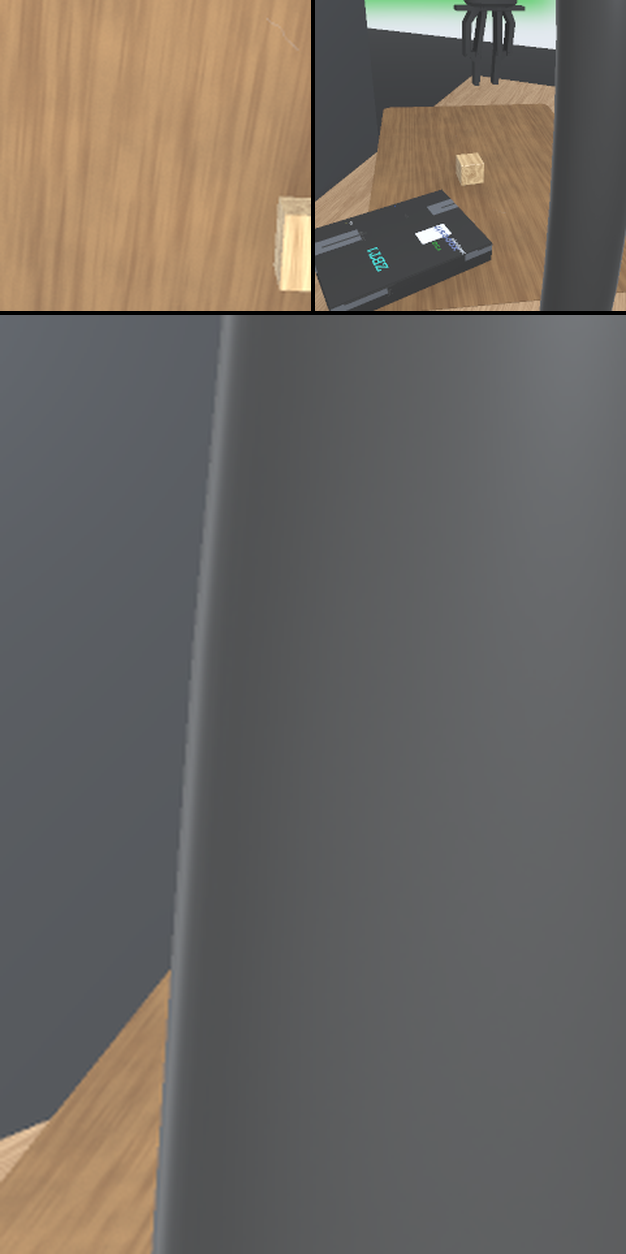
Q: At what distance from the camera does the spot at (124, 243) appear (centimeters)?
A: 30.9 centimetres
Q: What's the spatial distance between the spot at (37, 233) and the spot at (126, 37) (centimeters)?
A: 10.1 centimetres
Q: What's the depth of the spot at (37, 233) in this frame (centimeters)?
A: 31.3 centimetres
